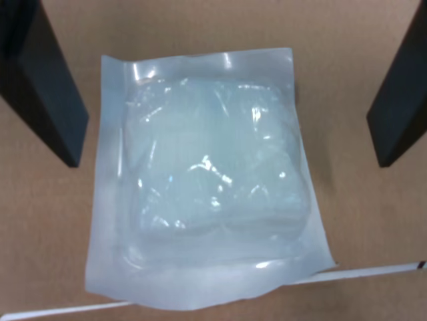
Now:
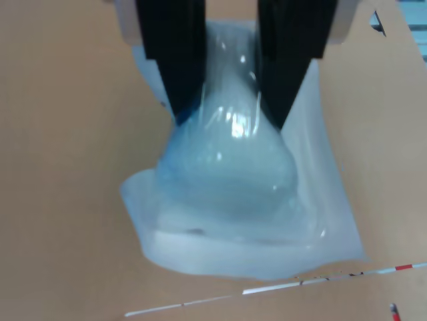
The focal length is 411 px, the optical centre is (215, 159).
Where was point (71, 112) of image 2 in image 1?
out of view
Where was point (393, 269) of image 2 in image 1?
out of view
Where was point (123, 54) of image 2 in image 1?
out of view
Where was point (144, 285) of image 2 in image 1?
[57, 261]
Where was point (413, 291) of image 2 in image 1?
out of view
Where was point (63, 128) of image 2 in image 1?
out of view
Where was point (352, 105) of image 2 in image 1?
out of view
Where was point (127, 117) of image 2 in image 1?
out of view
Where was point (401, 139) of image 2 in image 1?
out of view
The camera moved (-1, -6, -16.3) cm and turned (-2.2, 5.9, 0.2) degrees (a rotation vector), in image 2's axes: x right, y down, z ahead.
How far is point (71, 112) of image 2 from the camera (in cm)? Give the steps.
In image 1: out of view, so can't triangulate
Depth by eye ≈ 32.4 cm
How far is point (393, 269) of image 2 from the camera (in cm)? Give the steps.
In image 1: out of view, so can't triangulate
Depth by eye ≈ 31.3 cm
